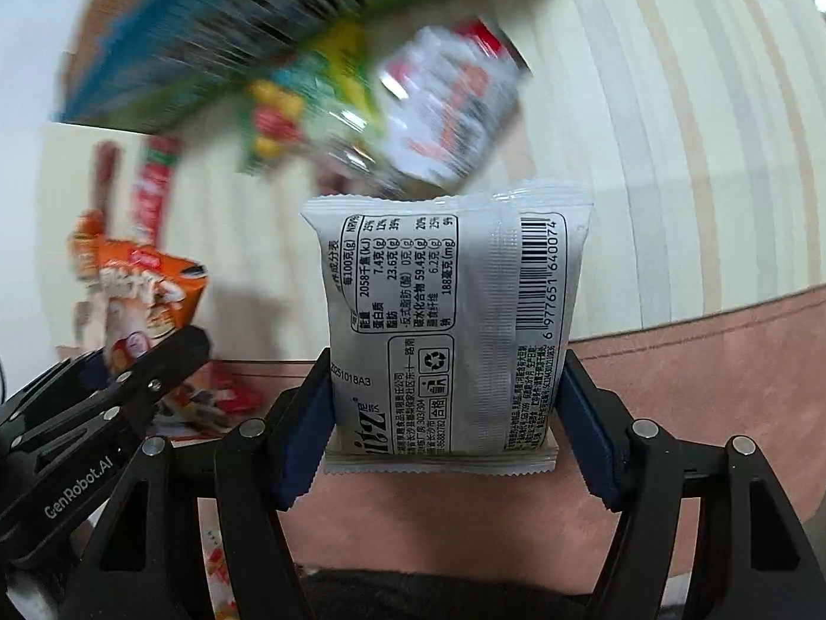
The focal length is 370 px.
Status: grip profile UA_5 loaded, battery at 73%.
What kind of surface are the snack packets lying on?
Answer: They are on a cloth with pale stripes and a brownish-pink border.
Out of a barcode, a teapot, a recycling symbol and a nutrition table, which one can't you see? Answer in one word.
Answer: Teapot
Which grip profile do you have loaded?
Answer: The loaded grip profile is UA_5.
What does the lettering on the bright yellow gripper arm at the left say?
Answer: The arm is black; it says GenRobot.AI.
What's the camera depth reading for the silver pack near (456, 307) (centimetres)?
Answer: 9.3 cm
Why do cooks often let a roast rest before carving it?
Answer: Resting helps the meat hold on to its juices when it is cut.
